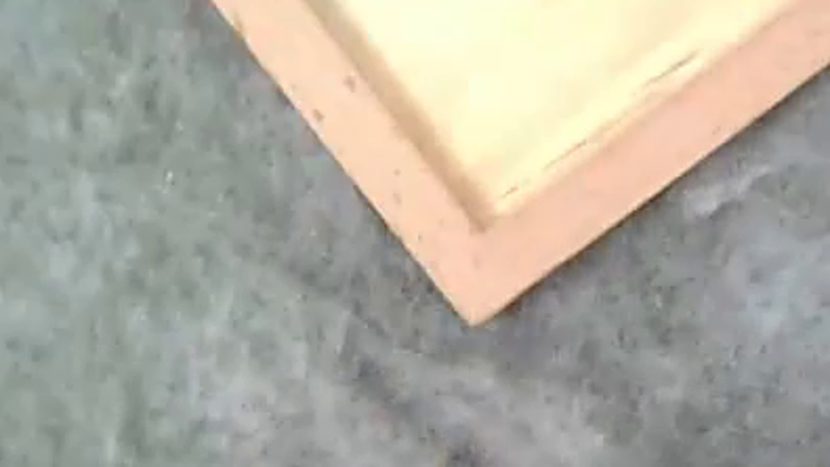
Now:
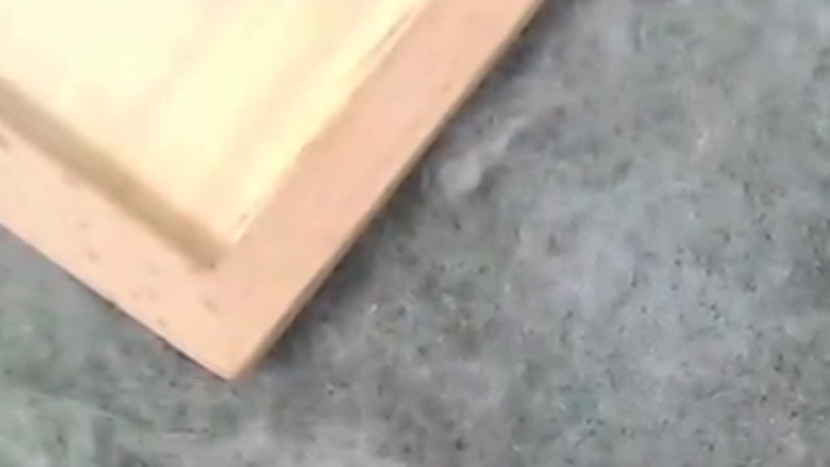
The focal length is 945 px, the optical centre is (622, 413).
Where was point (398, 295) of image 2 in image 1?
[616, 283]
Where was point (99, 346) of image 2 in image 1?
[366, 262]
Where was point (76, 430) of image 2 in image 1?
[332, 328]
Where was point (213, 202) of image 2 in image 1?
[495, 172]
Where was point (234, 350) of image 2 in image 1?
[484, 302]
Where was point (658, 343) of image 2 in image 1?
[812, 377]
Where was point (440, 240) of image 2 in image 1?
[664, 248]
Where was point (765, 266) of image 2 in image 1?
out of view
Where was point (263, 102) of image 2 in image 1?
[559, 98]
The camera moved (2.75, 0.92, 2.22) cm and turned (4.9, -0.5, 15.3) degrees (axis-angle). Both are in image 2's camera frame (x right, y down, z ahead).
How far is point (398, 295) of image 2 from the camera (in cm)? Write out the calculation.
In image 1: (616, 283)
Lens distortion: small
Corrected for the turn = (616, 283) rotated by (-4.9, 0.5, -15.3) degrees = (601, 369)
Parallax in x = 601 - 398 = 203 px
Pixels from centre = 601 - 622 = -21 px
Depth = (focal length * move right - pixels from centre * move ahead) / parallax = (945 * 2.75 - (-21) * 2.22) / 203 = (2598.75 - (-46.62)) / 203 = 2645.37 / 203 = 13.0 cm
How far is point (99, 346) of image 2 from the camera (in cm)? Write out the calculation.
In image 1: (366, 262)
Lens distortion: small
Corrected for the turn = (366, 262) rotated by (-4.9, 0.5, -15.3) degrees = (357, 414)
Parallax in x = 357 - 99 = 258 px
Pixels from centre = 357 - 622 = -265 px
Depth = (focal length * move right - pixels from centre * move ahead) / parallax = (945 * 2.75 - (-265) * 2.22) / 258 = (2598.75 - (-588.3)) / 258 = 3187.05 / 258 = 12.4 cm
